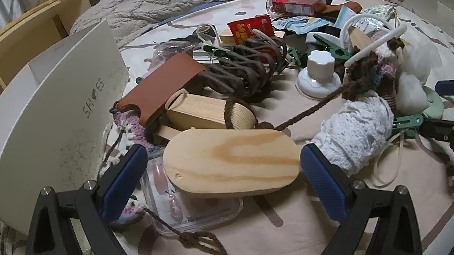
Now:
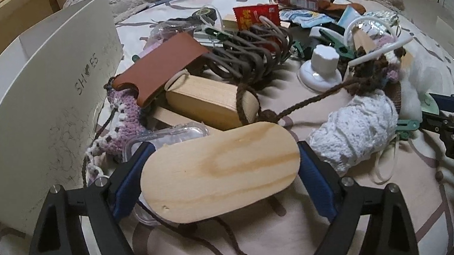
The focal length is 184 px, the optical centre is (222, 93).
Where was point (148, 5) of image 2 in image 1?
[152, 26]
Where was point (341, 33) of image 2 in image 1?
[337, 35]
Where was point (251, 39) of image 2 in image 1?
[245, 52]
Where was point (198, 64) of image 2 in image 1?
[196, 82]
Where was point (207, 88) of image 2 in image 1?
[204, 105]
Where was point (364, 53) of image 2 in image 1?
[357, 52]
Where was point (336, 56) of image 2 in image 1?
[331, 60]
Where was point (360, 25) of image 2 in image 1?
[356, 24]
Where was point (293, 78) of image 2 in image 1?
[291, 87]
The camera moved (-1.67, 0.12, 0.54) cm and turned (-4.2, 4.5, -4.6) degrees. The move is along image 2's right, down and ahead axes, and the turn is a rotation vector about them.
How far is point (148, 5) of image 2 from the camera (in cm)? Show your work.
Same point in image 1: (152, 26)
Lens distortion: too large to triangulate
Estimated depth ≈ 47.6 cm
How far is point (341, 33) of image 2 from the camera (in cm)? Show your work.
Same point in image 1: (337, 35)
Lens distortion: too large to triangulate
Estimated depth ≈ 19.7 cm
